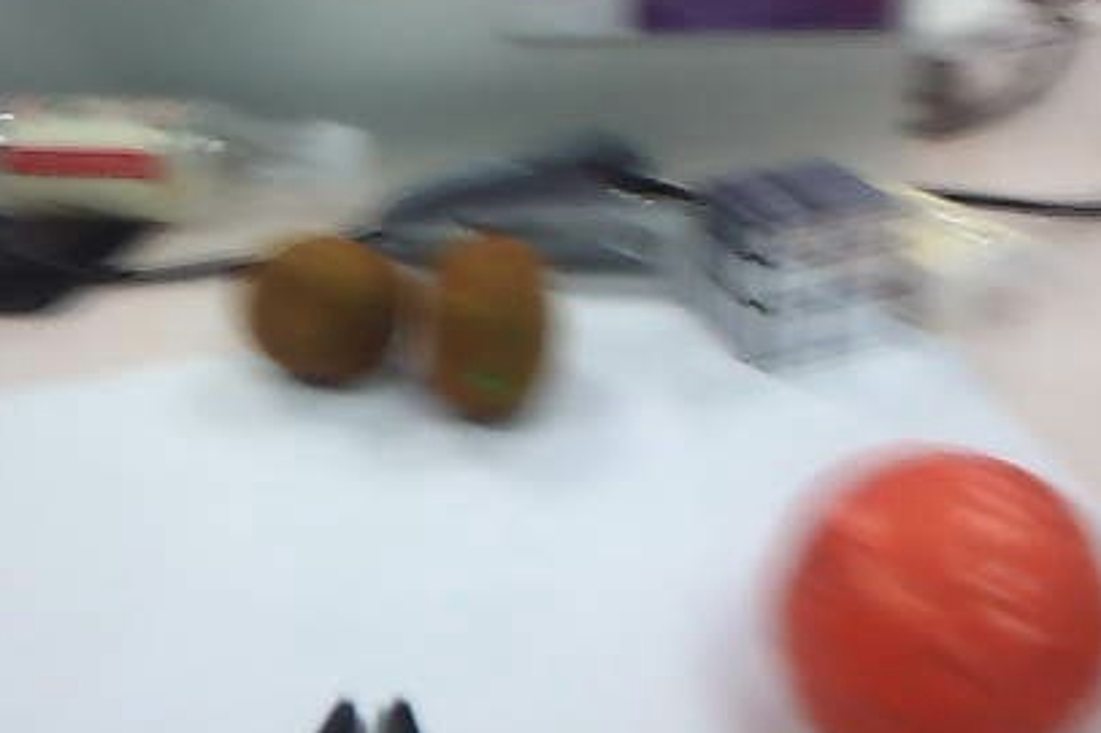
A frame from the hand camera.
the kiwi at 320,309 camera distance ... 45.9 cm
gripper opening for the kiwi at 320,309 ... 5.8 cm
